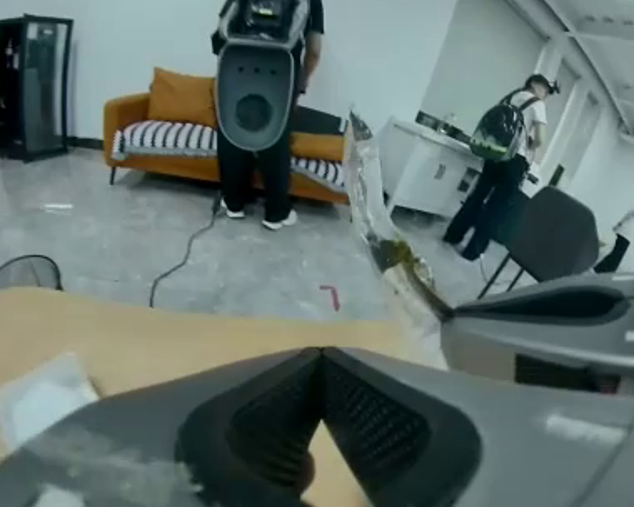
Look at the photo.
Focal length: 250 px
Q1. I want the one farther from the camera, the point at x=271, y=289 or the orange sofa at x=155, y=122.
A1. the orange sofa at x=155, y=122

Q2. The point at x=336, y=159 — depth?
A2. 152 cm

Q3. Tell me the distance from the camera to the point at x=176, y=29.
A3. 123 cm

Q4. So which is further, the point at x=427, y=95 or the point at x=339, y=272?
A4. the point at x=427, y=95

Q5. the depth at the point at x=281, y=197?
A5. 137 cm

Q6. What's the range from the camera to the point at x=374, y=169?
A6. 16 cm

